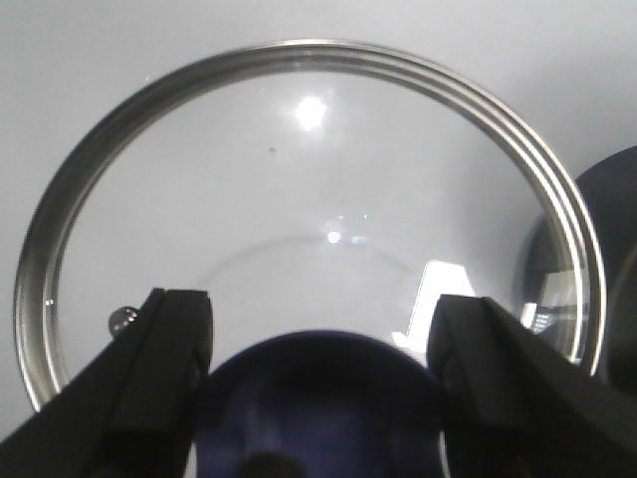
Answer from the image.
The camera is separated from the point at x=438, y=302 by 112 mm.
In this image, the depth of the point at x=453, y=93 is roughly 163 mm.
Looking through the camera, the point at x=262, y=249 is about 274 mm away.
